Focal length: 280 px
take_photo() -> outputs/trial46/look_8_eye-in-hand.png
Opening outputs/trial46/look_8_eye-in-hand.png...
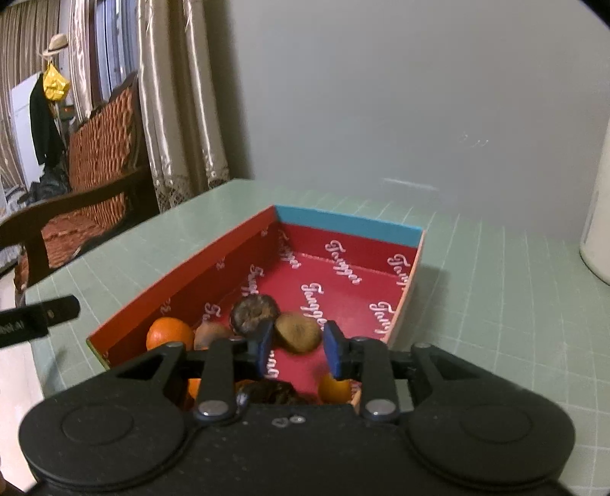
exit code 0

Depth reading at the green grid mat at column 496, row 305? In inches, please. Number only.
8.7
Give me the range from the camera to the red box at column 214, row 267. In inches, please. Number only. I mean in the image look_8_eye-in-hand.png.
9.9
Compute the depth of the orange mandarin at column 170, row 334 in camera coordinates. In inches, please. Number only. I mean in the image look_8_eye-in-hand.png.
7.2
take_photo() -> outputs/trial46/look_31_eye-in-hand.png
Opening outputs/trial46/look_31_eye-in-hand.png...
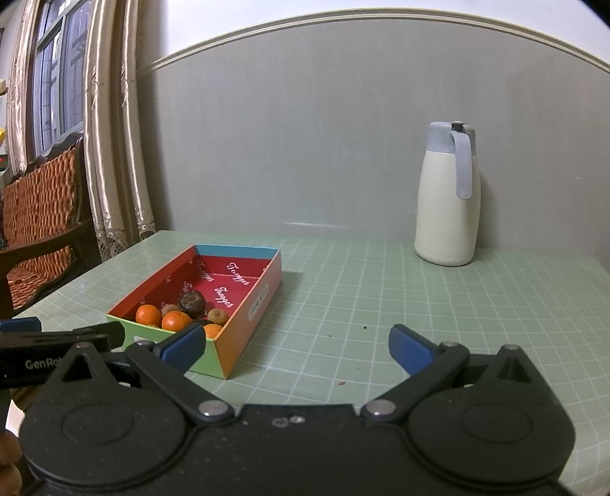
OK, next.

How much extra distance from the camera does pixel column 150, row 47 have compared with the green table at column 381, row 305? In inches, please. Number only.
10.1
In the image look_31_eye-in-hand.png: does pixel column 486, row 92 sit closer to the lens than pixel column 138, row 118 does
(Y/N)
Y
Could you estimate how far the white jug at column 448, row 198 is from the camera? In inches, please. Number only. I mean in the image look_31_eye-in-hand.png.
17.3
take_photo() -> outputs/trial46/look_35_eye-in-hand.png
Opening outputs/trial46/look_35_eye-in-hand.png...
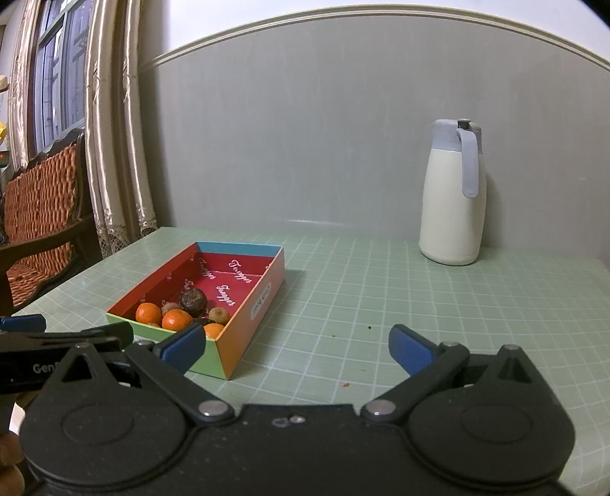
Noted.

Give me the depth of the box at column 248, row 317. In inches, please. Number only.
12.7
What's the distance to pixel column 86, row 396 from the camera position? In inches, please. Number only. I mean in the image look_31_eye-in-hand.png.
1.9
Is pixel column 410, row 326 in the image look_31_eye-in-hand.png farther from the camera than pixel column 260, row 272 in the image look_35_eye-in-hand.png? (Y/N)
N
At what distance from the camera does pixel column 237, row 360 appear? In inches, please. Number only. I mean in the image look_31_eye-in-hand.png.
12.2
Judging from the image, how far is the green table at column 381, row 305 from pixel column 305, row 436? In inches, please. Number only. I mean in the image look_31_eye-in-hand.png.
14.7
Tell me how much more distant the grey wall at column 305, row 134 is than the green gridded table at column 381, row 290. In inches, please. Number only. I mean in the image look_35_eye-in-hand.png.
7.4
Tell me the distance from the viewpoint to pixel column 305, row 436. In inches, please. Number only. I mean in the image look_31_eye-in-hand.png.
1.9
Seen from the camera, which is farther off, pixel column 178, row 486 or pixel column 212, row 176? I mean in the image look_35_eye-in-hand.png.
pixel column 212, row 176
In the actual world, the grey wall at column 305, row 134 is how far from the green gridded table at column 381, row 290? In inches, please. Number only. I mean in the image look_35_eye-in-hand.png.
15.8
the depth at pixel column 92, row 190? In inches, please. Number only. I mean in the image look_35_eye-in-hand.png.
27.1
